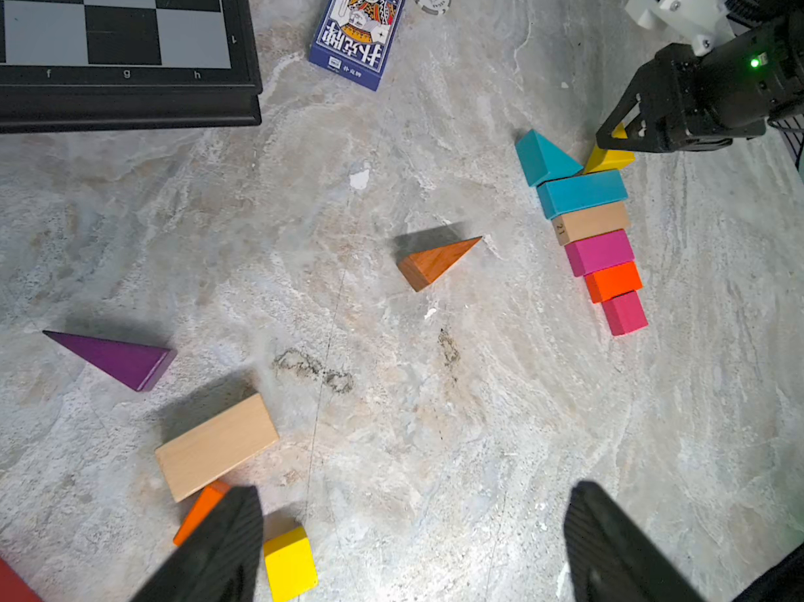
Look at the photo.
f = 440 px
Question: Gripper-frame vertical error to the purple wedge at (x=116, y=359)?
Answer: Shift 6.9 cm down.

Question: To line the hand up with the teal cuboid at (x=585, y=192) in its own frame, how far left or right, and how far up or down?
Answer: The in-plane displacement from the gripper axis to the teal cuboid at (x=585, y=192) amounts to 15.9 cm to the right and 4.7 cm down.

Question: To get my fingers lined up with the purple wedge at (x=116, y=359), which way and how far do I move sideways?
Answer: About 15.9 cm to the left, I think.

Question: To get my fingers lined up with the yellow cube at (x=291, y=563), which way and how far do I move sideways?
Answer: About 6.6 cm to the left, I think.

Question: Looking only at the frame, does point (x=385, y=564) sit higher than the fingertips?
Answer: No.

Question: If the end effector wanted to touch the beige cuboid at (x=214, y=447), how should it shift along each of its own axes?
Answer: Go 10.8 cm to the left, 11.1 cm down and 10.9 cm forward.

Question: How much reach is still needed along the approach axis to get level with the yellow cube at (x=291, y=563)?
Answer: 8.3 cm ahead.

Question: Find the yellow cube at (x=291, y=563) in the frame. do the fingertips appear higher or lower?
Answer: In the frame, the fingertips appear higher than the yellow cube at (x=291, y=563).

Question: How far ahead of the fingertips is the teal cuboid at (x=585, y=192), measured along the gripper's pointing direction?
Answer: Roughly 31.7 cm.

